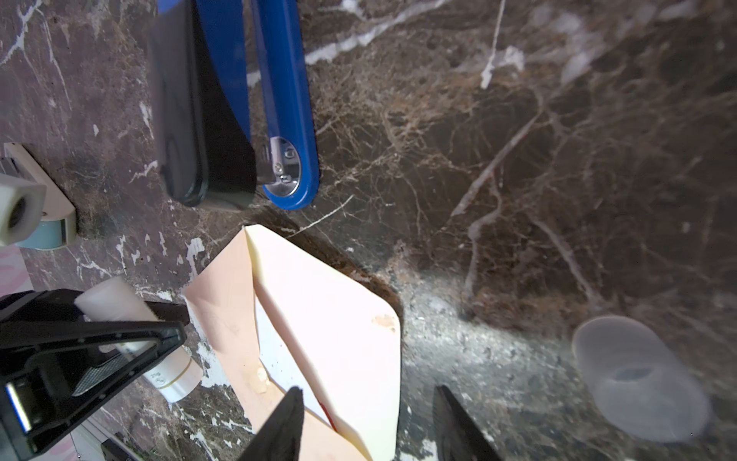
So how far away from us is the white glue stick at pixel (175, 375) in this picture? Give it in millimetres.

Estimated at 181 millimetres.

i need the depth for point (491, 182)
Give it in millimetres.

Approximately 102 millimetres.

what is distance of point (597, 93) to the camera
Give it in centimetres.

Looks like 8.3 centimetres.

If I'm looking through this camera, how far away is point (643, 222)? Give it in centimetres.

Its depth is about 8.5 centimetres.

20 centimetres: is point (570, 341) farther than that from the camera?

no

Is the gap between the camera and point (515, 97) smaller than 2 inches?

no

